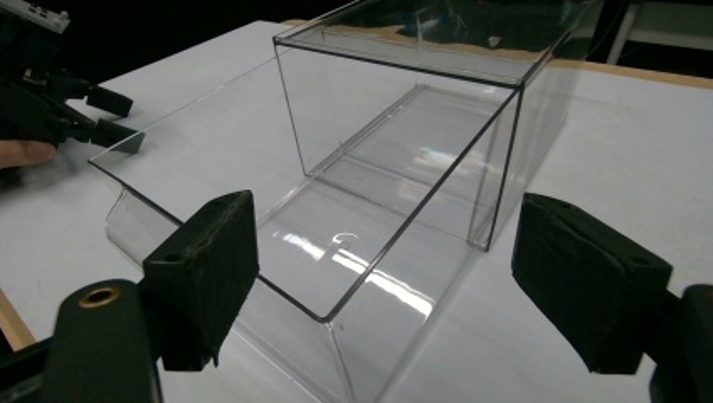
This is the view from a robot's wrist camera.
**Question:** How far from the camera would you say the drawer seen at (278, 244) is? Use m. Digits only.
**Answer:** 0.251

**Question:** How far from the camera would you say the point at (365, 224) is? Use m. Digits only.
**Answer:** 0.257

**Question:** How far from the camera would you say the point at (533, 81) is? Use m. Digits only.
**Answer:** 0.165

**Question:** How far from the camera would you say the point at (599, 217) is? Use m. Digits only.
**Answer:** 0.242

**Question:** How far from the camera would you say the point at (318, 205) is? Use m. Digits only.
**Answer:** 0.275

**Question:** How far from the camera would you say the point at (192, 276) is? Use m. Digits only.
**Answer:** 0.064

